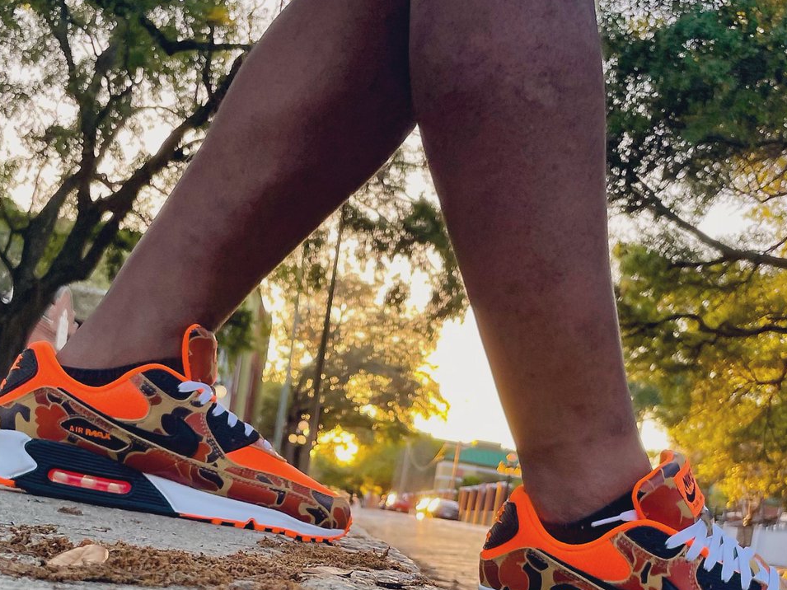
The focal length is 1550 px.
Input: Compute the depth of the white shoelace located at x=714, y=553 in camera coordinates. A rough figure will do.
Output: 111cm.
